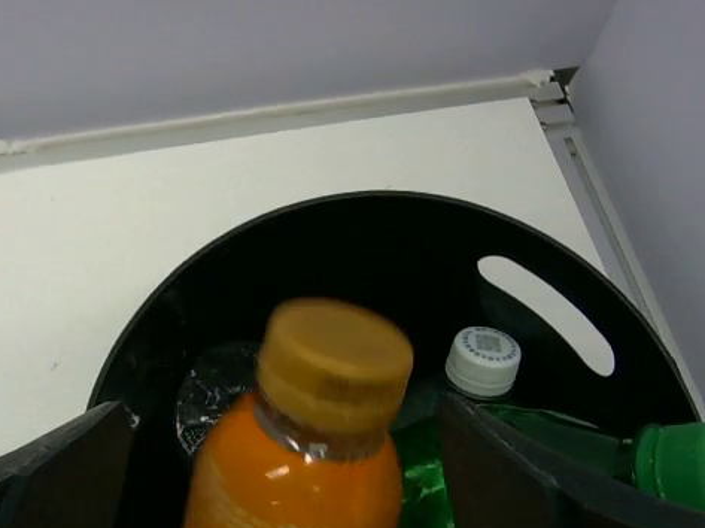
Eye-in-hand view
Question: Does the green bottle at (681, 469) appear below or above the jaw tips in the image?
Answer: The green bottle at (681, 469) appears below the jaw tips in the image.

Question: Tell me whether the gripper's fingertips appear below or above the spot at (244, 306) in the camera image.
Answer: In the camera image, the gripper's fingertips are below the spot at (244, 306).

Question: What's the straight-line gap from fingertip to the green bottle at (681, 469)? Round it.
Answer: It measures 13 centimetres.

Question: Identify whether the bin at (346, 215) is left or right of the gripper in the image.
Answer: Confirmed: right.

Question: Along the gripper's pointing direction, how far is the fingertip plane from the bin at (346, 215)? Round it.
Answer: 9 centimetres.

